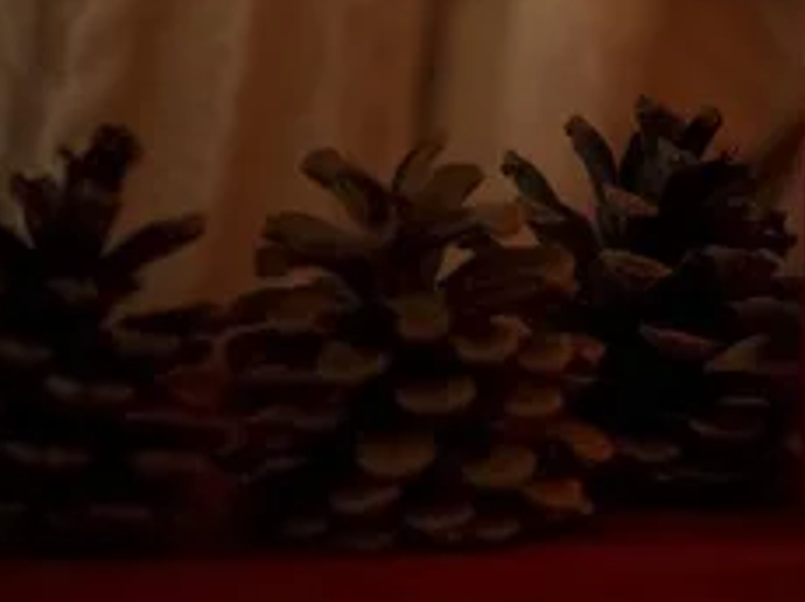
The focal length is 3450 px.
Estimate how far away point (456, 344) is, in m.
0.779
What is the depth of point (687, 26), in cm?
109.0
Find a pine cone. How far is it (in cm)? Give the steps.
Pixel: (50, 369)
Edge pixels: (47, 547), (64, 152)
Size in the image = √((64 - 47)² + (547 - 152)²) = 395 px
Actual size ≈ 8.7 cm
Distance = focal length × actual size / size in the image = 3450 × 8.7 / 395 = 76.0 cm
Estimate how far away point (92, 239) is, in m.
0.768
